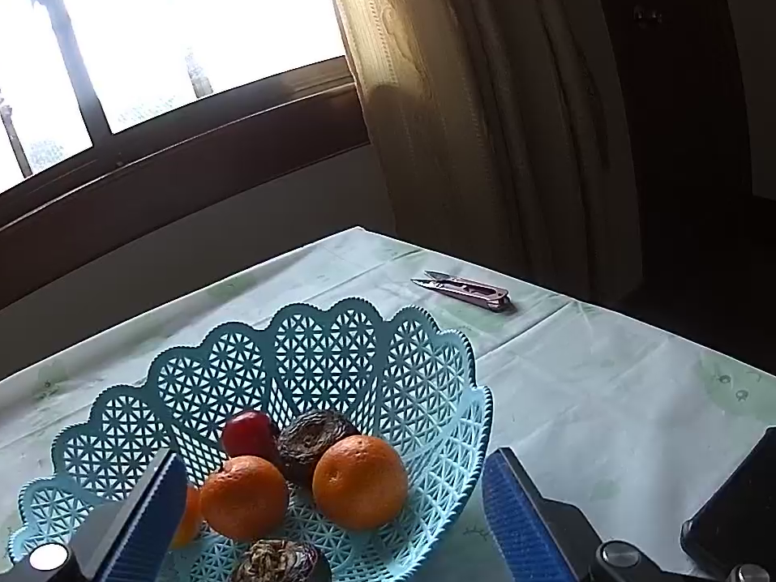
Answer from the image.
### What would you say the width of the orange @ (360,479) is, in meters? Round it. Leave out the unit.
0.04

